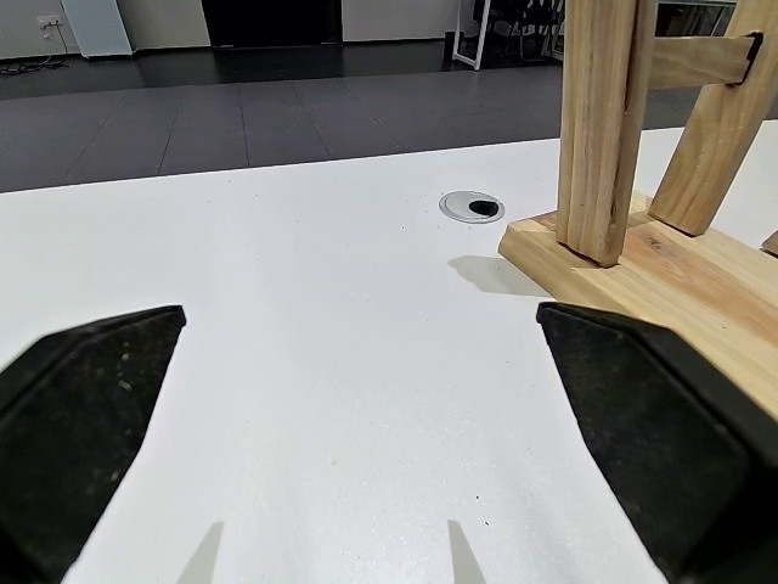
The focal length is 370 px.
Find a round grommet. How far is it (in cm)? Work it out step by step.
Position in the image: (463, 206)
Edge pixels: (440, 207), (503, 207)
Size in pixels = 503 - 440 = 63 px
Actual size ~ 6.5 cm
Distance from the camera = focal length * actual size / size in pixels = 370 * 6.5 / 63 = 38.2 cm
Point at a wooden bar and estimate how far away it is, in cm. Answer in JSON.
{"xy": [727, 114], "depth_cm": 25.0}
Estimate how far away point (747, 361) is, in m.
0.193
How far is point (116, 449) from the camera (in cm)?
7.3
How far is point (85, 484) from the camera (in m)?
0.065
